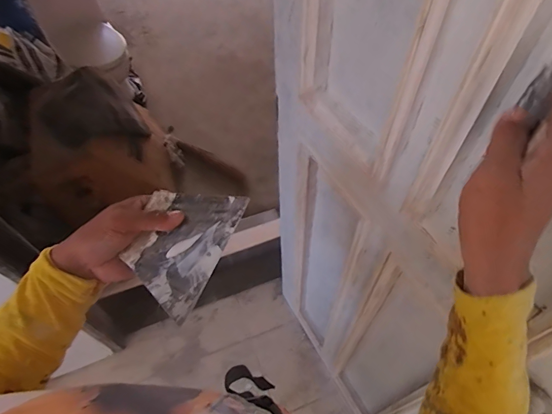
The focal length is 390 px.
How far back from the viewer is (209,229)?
421 millimetres

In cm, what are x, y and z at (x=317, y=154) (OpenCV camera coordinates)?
(7.9, -9.7, 72.9)

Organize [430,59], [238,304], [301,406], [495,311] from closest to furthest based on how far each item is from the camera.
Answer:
[495,311], [430,59], [301,406], [238,304]

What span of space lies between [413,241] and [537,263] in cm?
16.5

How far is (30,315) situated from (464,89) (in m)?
0.464

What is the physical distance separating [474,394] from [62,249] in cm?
40.3

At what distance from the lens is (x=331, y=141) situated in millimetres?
647

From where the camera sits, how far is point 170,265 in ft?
1.356

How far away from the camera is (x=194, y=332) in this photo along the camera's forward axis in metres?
1.628

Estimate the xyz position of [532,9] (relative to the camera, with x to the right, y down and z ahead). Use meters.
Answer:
(0.180, -0.138, 0.266)

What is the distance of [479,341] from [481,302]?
31 mm

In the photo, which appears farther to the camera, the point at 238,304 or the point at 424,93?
the point at 238,304

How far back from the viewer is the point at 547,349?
0.384m

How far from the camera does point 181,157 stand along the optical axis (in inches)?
101.59

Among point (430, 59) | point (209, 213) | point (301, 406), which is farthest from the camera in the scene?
point (301, 406)

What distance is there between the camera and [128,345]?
1564mm

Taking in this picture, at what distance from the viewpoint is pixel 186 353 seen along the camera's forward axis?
5.241ft

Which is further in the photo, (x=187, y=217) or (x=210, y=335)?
(x=210, y=335)

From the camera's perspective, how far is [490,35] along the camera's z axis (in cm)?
29.4

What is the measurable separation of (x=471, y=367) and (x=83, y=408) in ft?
0.938

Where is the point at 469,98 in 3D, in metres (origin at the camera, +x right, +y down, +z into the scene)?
(0.171, -0.095, 0.336)

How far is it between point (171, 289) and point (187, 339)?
132.3 cm
